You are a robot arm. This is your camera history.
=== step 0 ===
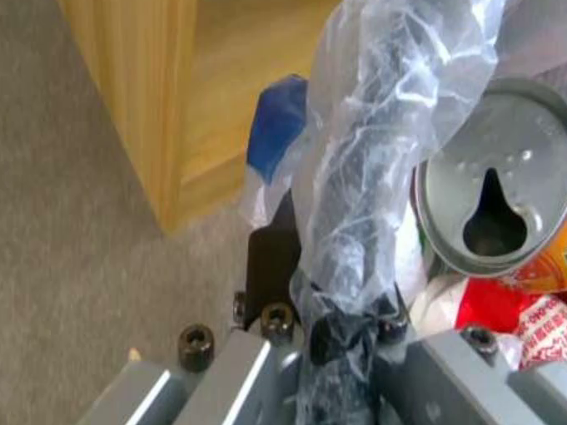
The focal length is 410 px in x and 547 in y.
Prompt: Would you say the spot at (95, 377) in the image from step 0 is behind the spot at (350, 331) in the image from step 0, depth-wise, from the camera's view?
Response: yes

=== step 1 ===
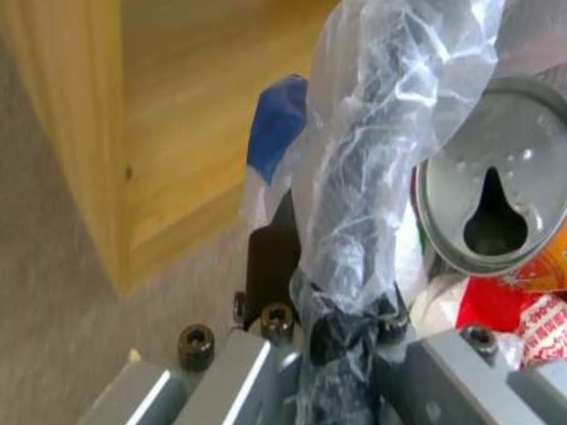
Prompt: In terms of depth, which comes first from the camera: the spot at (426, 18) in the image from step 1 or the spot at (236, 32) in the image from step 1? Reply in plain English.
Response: Checking the spot at (426, 18) in the image from step 1 against the spot at (236, 32) in the image from step 1, the one with less depth is the spot at (426, 18) in the image from step 1.

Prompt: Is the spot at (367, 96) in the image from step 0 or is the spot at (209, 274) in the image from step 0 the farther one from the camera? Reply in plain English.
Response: Seen from the camera, of the spot at (367, 96) in the image from step 0 and the spot at (209, 274) in the image from step 0 the further one is the spot at (209, 274) in the image from step 0.

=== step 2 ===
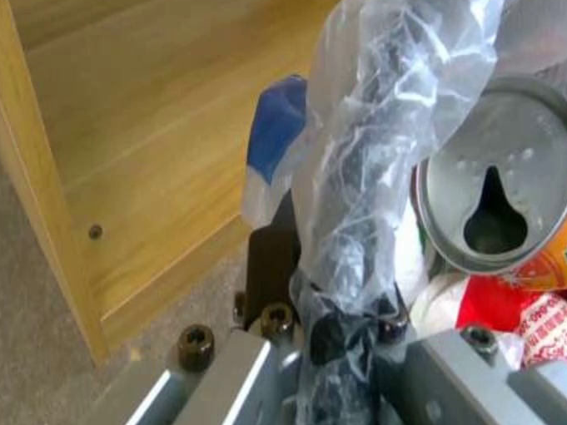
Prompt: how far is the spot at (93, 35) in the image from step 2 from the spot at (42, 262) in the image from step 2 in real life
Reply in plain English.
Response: A straight line from the spot at (42, 262) in the image from step 2 to the spot at (93, 35) in the image from step 2 would be 226 millimeters long.

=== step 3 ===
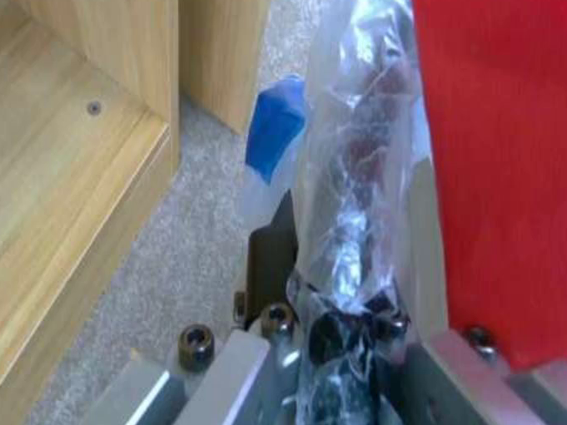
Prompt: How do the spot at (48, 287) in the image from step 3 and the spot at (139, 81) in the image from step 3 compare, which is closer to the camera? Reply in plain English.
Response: The spot at (48, 287) in the image from step 3 and the spot at (139, 81) in the image from step 3 differ in depth, and the closer of them is the spot at (48, 287) in the image from step 3.

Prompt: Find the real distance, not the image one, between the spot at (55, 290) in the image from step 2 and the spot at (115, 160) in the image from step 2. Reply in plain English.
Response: A string stretched from the spot at (55, 290) in the image from step 2 to the spot at (115, 160) in the image from step 2 would measure 140 millimeters.

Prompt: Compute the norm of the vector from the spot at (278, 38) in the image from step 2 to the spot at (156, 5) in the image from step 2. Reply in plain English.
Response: Measured in 3D, the distance from the spot at (278, 38) in the image from step 2 to the spot at (156, 5) in the image from step 2 is 178 millimeters.

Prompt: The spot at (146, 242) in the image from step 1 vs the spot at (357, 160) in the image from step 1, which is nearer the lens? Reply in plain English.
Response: Comparing the spot at (146, 242) in the image from step 1 and the spot at (357, 160) in the image from step 1, the smaller distance from the camera belongs to the spot at (357, 160) in the image from step 1.

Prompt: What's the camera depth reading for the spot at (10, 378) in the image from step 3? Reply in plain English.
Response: The depth of the spot at (10, 378) in the image from step 3 is 326 millimeters.

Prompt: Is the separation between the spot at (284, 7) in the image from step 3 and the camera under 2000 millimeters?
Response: yes

